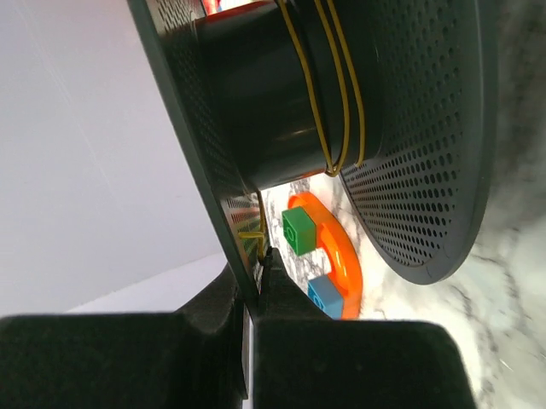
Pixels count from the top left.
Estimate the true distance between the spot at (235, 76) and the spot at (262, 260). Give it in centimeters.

Close to 7.0 cm.

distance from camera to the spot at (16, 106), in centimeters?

It's roughly 48.0 cm from the lens.

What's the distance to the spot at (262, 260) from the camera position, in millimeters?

Depth: 119 mm.

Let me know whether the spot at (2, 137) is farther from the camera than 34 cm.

yes

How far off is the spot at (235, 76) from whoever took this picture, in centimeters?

Its depth is about 12.6 cm.

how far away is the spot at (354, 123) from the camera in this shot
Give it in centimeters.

14.0 cm or so.

